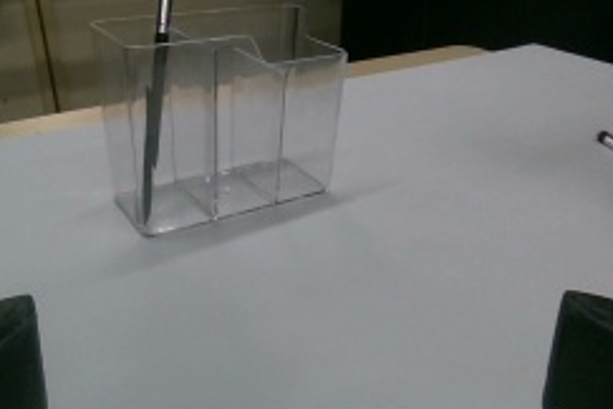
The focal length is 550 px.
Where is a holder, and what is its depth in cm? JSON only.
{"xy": [245, 79], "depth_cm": 27.4}
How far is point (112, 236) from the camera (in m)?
0.303
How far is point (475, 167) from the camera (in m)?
0.383
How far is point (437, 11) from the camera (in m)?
1.427
